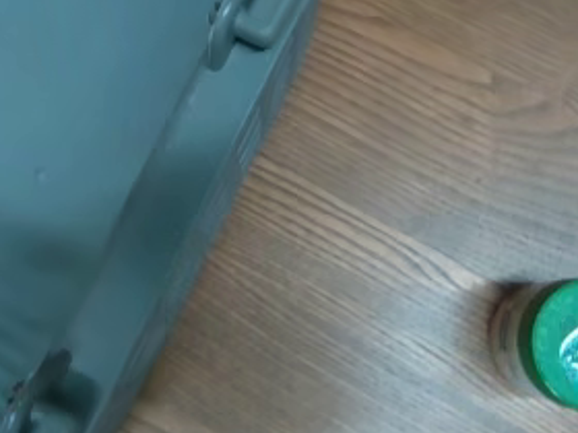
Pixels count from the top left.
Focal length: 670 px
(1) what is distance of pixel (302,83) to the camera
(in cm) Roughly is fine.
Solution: Roughly 44 cm
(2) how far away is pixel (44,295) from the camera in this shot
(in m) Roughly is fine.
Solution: Roughly 0.41 m
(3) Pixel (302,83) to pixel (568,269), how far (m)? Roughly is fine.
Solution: Roughly 0.21 m
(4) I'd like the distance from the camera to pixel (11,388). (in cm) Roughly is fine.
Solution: Roughly 41 cm
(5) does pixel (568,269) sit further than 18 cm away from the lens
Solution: Yes
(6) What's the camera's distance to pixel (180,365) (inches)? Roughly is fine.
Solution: Roughly 16 in
